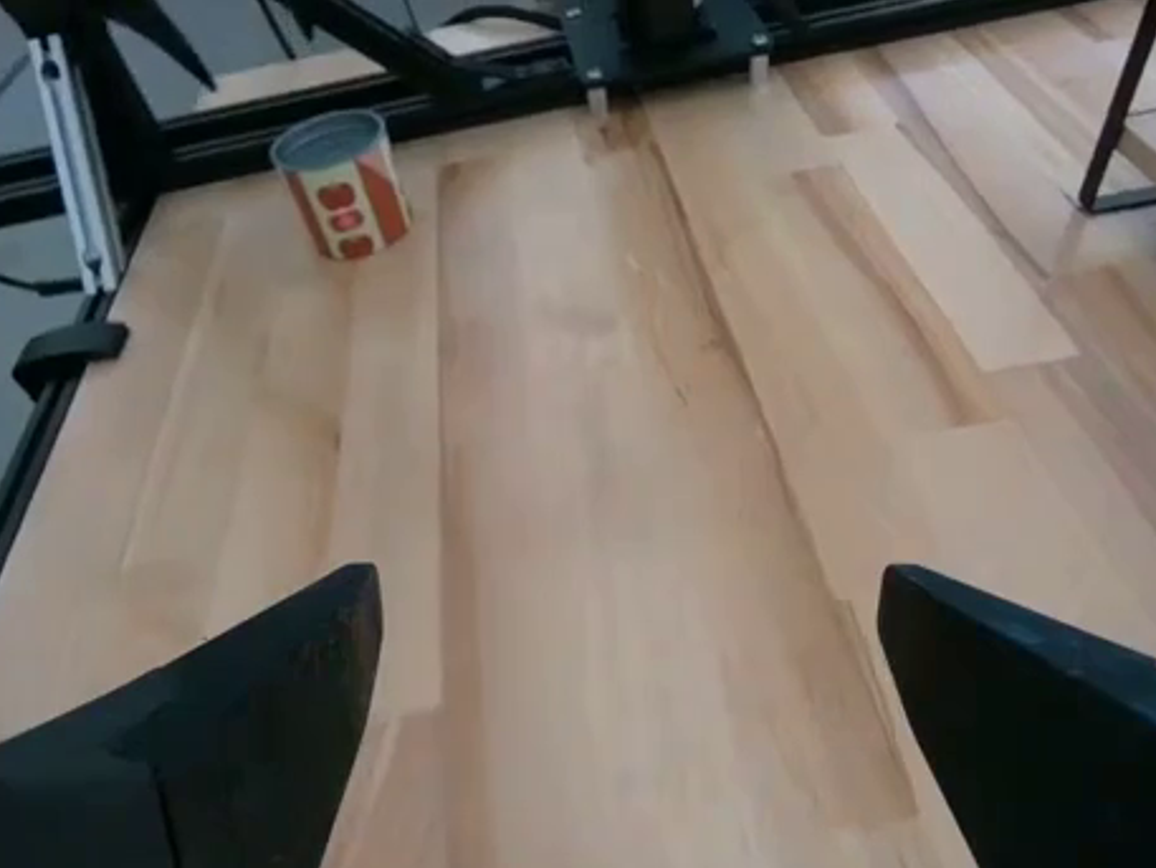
Input: Estimate how far from the lens the thin black metal bar @ (1142, 54) is. Measure in meters. Just the number.
Output: 0.343
Input: With the gripper opened to 0.1 meters, will the silvery-ended can @ (332, 153) fit between the fingers?
Output: Yes
Input: Check the length of the silvery-ended can @ (332, 153). Measure in meters. Just the number.
Output: 0.085
Input: What distance is the silvery-ended can @ (332, 153) from the camera at, in meters? Just the number.
Output: 0.448
